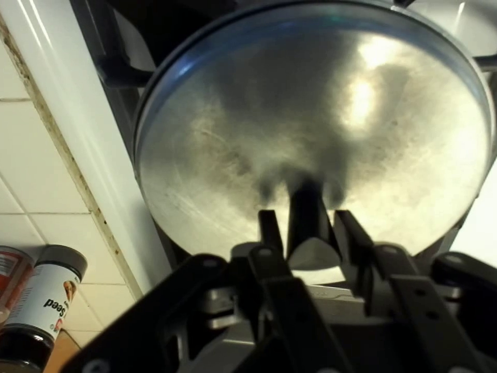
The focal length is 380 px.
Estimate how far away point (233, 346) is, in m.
0.429
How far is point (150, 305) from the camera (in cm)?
9.8
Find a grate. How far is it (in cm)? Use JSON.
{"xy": [127, 77], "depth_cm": 22.2}
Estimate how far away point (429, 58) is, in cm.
12.3
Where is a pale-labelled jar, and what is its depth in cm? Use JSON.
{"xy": [42, 295], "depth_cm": 33.2}
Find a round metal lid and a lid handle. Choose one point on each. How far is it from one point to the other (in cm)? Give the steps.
Round metal lid: at (313, 119), depth ~ 14.0 cm
Lid handle: at (313, 250), depth ~ 14.6 cm
Gap across the image ~ 4.9 cm
Depth gap = 14.6 - 14.0 = 0.6 cm
Distance = sqrt(gap across the image**2 + depth gap**2) = sqrt(4.9**2 + 0.6**2) = 4.9 cm
